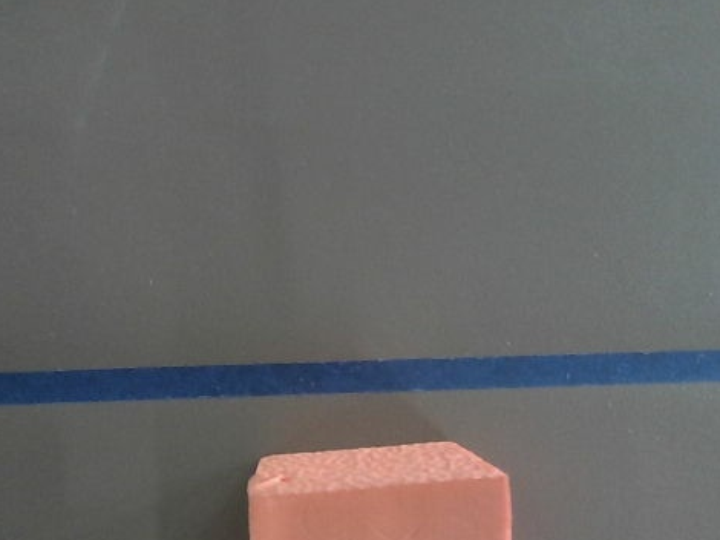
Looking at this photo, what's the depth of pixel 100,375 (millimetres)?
~212mm
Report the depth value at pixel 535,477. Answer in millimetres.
~220mm
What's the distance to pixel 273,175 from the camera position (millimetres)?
~225mm
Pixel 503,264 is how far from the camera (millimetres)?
~227mm
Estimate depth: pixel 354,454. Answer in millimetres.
~205mm
